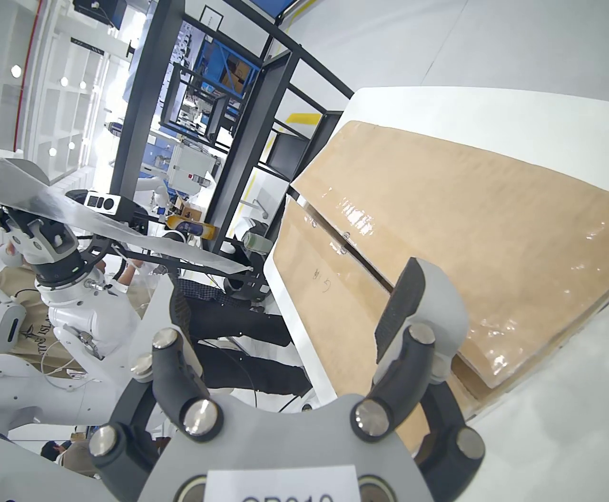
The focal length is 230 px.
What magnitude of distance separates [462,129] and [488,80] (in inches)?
36.75

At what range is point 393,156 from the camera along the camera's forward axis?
22.8 centimetres

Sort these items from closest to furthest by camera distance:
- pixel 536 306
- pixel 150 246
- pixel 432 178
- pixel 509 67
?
1. pixel 536 306
2. pixel 432 178
3. pixel 150 246
4. pixel 509 67

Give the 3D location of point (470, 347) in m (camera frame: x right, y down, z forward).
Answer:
(0.094, 0.051, 0.121)

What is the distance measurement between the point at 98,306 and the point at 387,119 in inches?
24.79

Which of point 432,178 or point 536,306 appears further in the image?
point 432,178

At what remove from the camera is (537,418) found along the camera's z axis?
0.210 metres

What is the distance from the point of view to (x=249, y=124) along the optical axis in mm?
899

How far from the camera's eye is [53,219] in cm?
24.1

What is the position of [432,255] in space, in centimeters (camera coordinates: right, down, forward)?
(9.4, 0.2, 15.8)

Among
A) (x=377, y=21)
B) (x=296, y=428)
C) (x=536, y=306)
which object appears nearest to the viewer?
(x=296, y=428)

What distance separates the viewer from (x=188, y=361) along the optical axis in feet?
0.257

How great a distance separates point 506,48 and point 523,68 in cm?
15.6

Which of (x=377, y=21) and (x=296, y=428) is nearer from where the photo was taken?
(x=296, y=428)

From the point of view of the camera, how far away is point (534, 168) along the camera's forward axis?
0.137m

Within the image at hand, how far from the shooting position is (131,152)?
643mm

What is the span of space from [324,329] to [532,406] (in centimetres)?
23.1

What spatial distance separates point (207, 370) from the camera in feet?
2.914

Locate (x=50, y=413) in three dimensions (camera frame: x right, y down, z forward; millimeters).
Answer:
(-456, 294, 389)

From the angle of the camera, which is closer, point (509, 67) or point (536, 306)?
point (536, 306)

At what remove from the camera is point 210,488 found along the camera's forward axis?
0.046 metres

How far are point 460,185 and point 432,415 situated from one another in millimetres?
160

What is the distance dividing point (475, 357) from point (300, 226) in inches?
9.27
